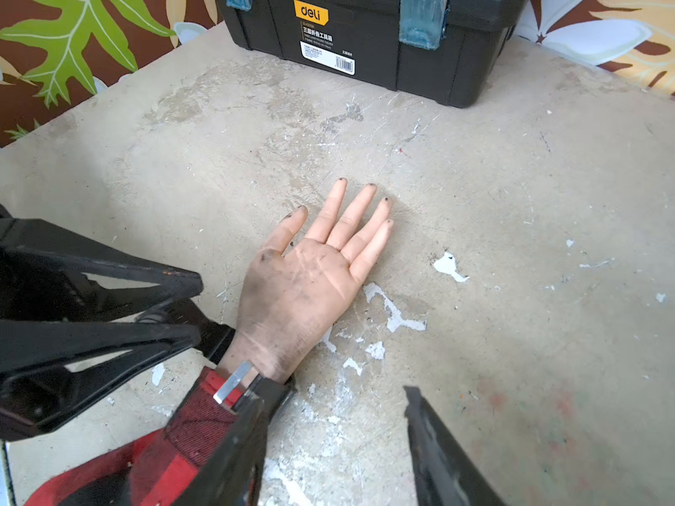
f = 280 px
| farthest of the metal buckle near x=232, y=383 and the surface at x=19, y=162 | surface at x=19, y=162 |
| farthest of the surface at x=457, y=87 and the surface at x=337, y=364 | surface at x=457, y=87 |
| farthest of the surface at x=213, y=29 and the surface at x=550, y=180 | surface at x=213, y=29 |
| farthest of the surface at x=0, y=123 and the surface at x=172, y=345 | surface at x=0, y=123 |
| the metal buckle near x=232, y=383 distance from the surface at x=0, y=123 (m) | 0.591 |
